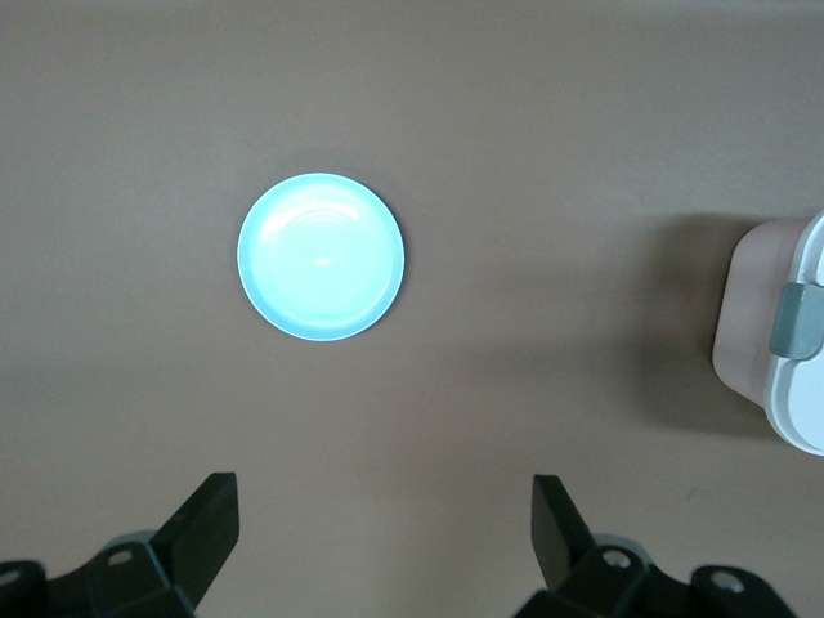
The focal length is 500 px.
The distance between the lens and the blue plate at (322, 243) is 22.2 inches.
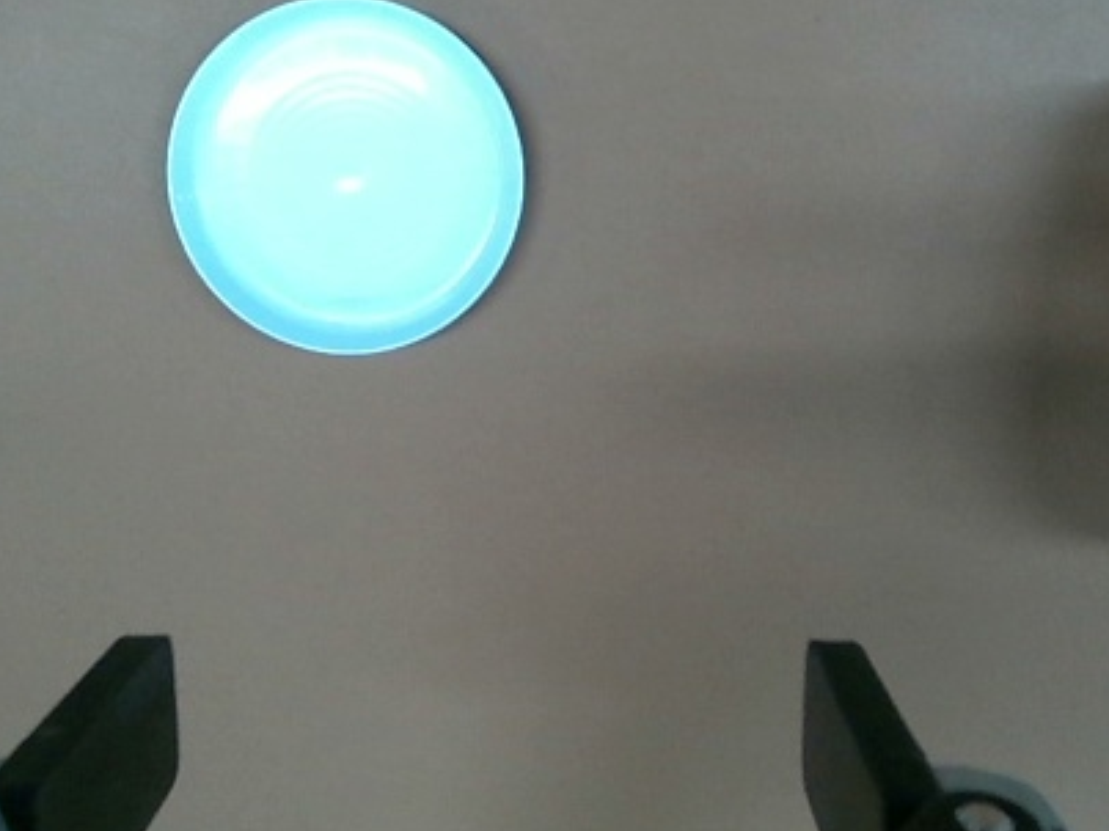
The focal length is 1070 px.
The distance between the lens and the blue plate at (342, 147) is 22.2 inches.
